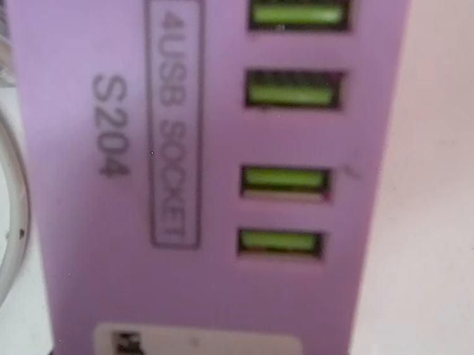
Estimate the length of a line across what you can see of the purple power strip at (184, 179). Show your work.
Physical size: about 4.8 cm
Opposite edges: (30, 179), (377, 179)
Apparent size = 377 - 30 = 347 px
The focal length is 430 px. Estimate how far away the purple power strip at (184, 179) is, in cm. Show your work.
Distance = focal length * physical size / apparent size = 430 * 4.8 / 347 = 5.9 cm
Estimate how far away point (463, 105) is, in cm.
15.3
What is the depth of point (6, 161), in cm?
18.2
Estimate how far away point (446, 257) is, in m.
0.149
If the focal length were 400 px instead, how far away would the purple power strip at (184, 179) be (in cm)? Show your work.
Distance = focal length * physical size / apparent size = 400 * 4.8 / 347 = 5.5 cm
